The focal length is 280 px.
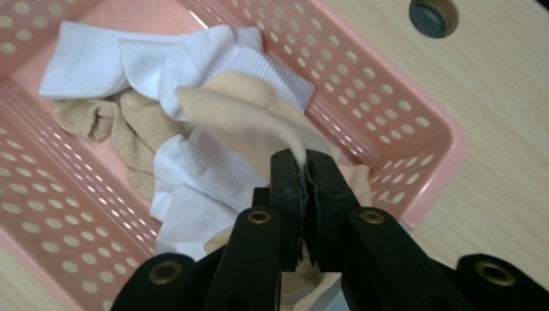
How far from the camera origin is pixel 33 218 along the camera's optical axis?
15.6 cm

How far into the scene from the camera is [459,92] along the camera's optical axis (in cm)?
25.5

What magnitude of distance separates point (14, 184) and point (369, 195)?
222 mm

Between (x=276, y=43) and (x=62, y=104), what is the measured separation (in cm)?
17.3

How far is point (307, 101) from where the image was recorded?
234 mm

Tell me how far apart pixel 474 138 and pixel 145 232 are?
0.291 m

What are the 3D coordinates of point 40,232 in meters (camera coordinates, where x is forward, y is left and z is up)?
(0.152, 0.127, -0.042)

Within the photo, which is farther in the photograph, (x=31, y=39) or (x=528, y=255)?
(x=528, y=255)

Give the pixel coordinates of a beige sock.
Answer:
(250, 119)

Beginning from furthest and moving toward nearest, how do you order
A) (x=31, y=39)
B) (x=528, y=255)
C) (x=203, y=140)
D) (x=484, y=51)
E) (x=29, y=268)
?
(x=484, y=51), (x=528, y=255), (x=31, y=39), (x=203, y=140), (x=29, y=268)

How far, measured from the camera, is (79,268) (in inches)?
6.01

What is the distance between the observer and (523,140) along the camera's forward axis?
0.253 metres

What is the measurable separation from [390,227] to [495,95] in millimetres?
269

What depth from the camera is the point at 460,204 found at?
24.1 cm

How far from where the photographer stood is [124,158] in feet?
0.674

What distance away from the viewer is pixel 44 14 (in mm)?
210

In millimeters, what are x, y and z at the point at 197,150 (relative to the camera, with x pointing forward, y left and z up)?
(191, 52, 3)

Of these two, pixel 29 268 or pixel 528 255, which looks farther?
pixel 528 255
